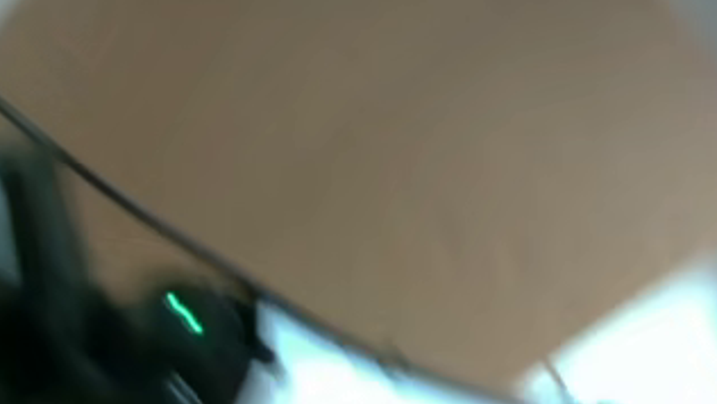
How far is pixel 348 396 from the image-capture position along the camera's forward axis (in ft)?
0.973

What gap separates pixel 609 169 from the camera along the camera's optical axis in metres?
0.879

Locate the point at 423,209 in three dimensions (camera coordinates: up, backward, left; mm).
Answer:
(-11, -895, -72)

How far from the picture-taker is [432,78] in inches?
34.71

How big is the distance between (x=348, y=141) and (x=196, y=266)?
0.801 ft

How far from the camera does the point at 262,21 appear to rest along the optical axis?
890mm

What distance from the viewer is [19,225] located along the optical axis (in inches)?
10.47

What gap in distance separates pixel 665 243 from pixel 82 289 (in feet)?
2.464

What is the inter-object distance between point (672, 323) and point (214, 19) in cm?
303.3

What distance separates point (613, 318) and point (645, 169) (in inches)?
6.87

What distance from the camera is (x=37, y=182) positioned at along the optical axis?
0.270 meters

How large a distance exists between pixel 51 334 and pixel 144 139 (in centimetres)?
67.4

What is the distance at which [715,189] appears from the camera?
34.33 inches

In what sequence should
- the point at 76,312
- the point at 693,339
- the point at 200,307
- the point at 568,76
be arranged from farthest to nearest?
1. the point at 693,339
2. the point at 568,76
3. the point at 200,307
4. the point at 76,312

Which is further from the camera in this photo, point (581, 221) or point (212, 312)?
point (581, 221)

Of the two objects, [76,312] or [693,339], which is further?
[693,339]

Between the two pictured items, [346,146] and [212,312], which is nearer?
[212,312]

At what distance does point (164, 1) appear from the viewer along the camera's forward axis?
89.9cm

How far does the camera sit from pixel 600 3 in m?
0.864

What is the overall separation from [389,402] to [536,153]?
62.1 cm

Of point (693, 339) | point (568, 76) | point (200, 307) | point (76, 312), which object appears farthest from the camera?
point (693, 339)

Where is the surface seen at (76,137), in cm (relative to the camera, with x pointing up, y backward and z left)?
(8.5, -91.7, 36.3)

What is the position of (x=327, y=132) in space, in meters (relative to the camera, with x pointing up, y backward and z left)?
(0.081, -0.894, 0.040)
